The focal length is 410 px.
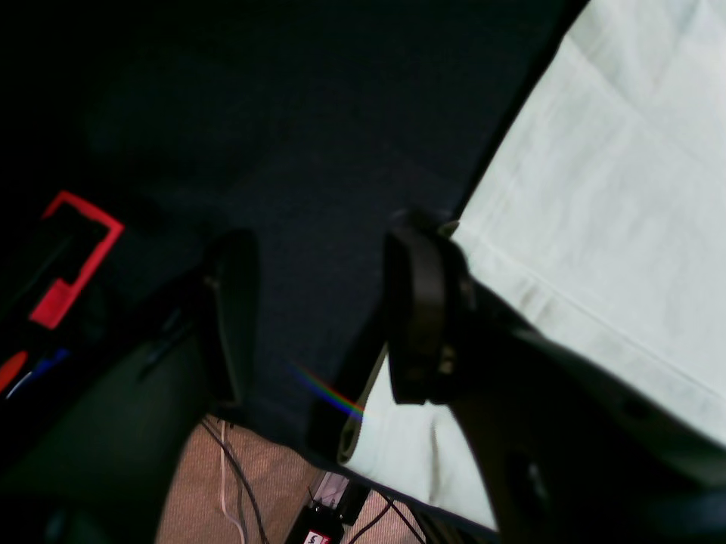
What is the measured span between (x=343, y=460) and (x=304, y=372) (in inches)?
1.86

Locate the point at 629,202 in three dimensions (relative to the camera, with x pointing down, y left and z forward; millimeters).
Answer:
(-41, -157, 256)

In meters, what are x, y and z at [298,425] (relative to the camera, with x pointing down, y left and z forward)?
(0.077, 0.033, 0.202)

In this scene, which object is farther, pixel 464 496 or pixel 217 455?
pixel 217 455

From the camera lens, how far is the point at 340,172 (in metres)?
0.21

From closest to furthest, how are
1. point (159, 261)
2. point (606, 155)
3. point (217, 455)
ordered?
point (159, 261), point (606, 155), point (217, 455)

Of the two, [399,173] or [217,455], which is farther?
[217,455]

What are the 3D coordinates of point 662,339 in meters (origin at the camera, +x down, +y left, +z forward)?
(0.041, -0.180, 0.262)

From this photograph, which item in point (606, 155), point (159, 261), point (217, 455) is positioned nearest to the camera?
point (159, 261)

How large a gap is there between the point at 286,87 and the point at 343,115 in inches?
1.23

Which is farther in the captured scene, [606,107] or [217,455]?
[217,455]

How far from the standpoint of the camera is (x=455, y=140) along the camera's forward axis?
22.5cm

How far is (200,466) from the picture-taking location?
84.7cm

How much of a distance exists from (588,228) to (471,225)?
0.07m

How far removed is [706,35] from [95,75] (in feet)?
1.17

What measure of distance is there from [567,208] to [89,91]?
25.3cm

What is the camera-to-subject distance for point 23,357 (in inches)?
5.93

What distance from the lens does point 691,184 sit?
27.0cm

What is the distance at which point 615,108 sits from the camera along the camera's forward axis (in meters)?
0.25

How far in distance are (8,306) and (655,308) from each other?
0.33 meters

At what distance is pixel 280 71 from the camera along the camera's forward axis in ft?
0.66

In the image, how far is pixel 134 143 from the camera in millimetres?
182

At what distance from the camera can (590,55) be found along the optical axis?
0.25m
